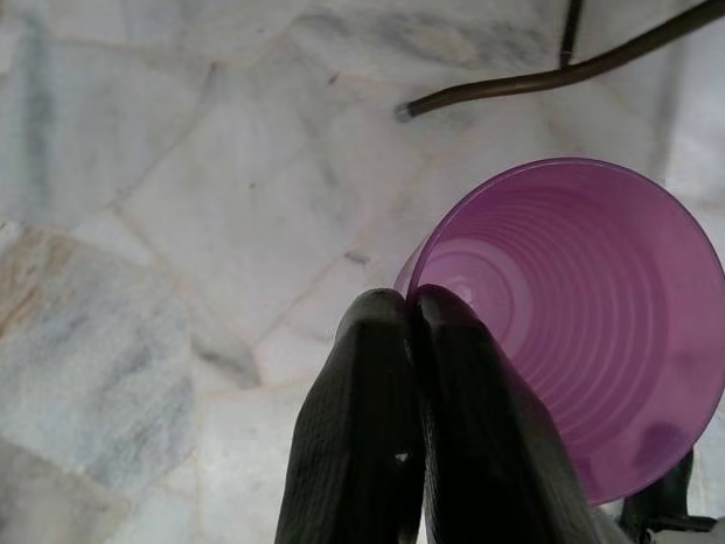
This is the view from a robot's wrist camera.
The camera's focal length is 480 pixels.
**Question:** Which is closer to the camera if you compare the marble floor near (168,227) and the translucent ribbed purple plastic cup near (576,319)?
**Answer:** the translucent ribbed purple plastic cup

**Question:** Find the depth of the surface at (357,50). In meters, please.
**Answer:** 0.754 m

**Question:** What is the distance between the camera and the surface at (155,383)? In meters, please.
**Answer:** 0.711 m

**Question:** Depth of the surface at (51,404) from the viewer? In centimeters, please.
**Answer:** 72.6 cm

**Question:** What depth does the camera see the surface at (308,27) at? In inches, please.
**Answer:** 30.8 in

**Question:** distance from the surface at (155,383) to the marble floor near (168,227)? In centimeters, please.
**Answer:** 23.9 cm

